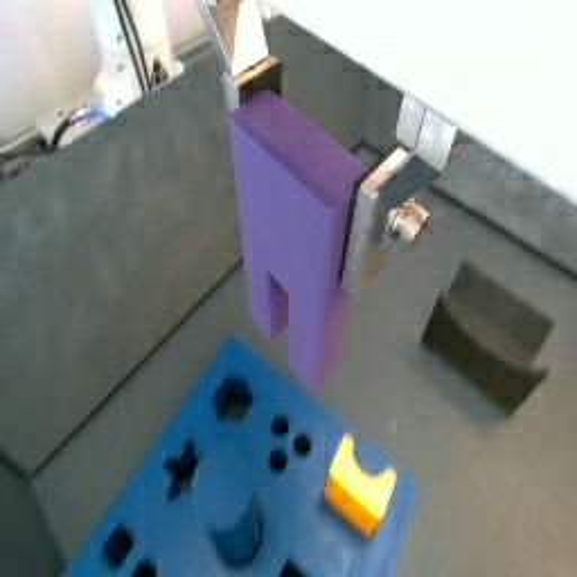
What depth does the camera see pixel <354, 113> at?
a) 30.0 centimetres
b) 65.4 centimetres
b
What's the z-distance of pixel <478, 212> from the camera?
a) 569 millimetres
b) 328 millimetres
a
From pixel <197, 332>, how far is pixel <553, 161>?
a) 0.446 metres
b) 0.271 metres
a
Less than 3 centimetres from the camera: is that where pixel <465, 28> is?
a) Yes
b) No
b
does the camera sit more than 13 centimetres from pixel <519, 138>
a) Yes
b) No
b
